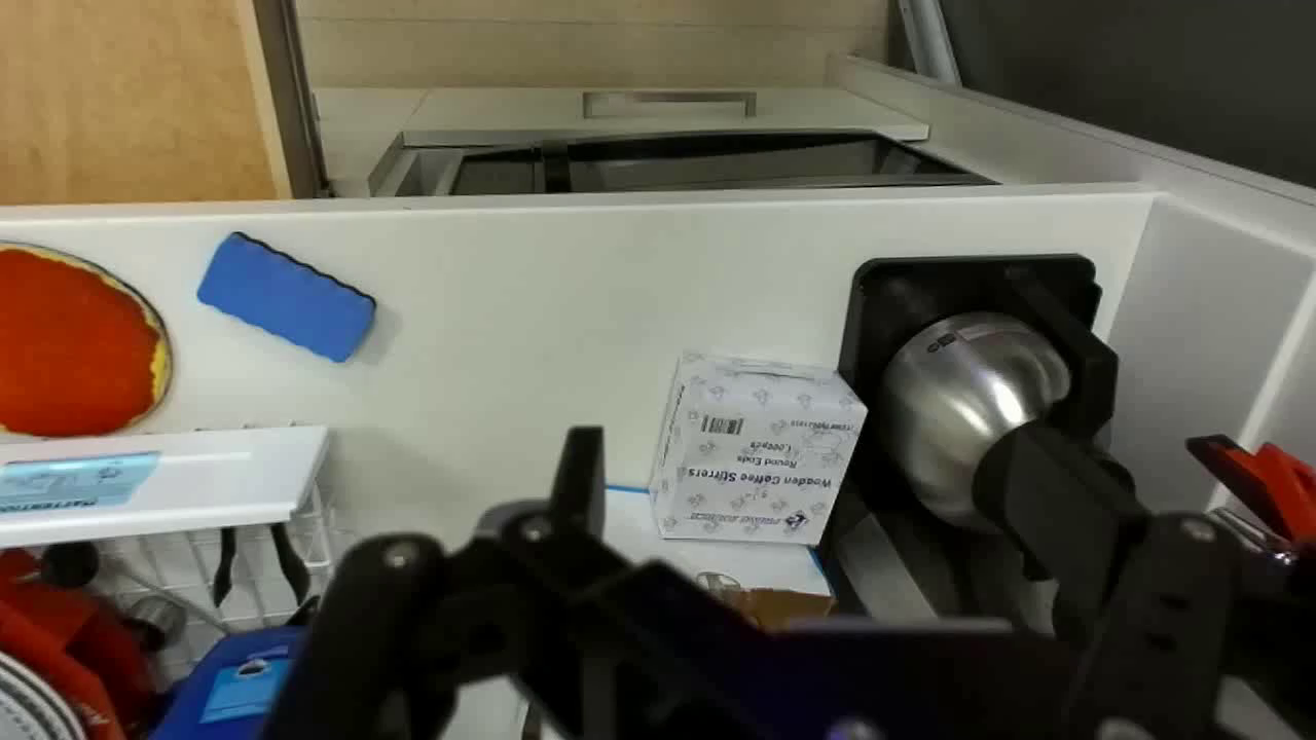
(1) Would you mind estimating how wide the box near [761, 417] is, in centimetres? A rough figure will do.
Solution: Best guess: 16 centimetres.
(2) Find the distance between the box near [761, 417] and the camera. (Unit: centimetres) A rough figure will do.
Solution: 59 centimetres.
